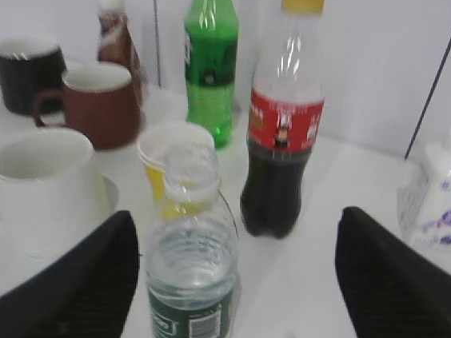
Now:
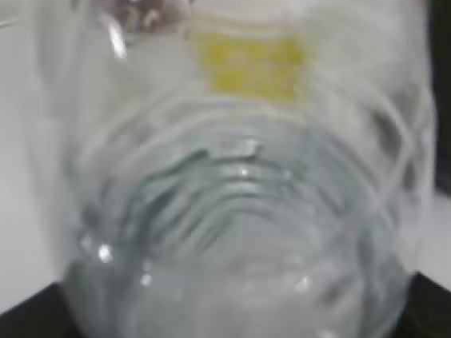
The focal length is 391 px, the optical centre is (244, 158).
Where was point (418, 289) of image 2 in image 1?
on the gripper
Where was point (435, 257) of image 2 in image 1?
[258, 262]
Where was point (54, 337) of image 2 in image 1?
on the gripper
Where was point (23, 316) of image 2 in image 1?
on the gripper
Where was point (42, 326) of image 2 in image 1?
on the gripper
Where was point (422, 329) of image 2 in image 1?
on the gripper
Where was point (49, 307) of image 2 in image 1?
on the gripper
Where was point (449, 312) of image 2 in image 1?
on the gripper
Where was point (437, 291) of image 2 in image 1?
on the gripper
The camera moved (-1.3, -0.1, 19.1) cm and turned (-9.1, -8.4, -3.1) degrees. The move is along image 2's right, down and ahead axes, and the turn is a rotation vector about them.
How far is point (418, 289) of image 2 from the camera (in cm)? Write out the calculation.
In image 1: it moves with the camera, so can't triangulate
Depth by eye ≈ 7.7 cm
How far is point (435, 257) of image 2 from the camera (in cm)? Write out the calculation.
In image 1: (258, 262)
Lens distortion: small
Without the rotation = (258, 262) rotated by (9.1, 8.4, 3.1) degrees = (311, 201)
Parallax in x = 311 - 435 = -124 px
Pixels from centre = 311 - 244 = 67 px
Depth = (focal length * move right - pixels from centre * move ahead) / parallax = (391 * (-1.3) - 67 * 19.1) / (-124) = (-508.3 - 1279.7) / (-124) = -1788 / (-124) = 14.4 cm
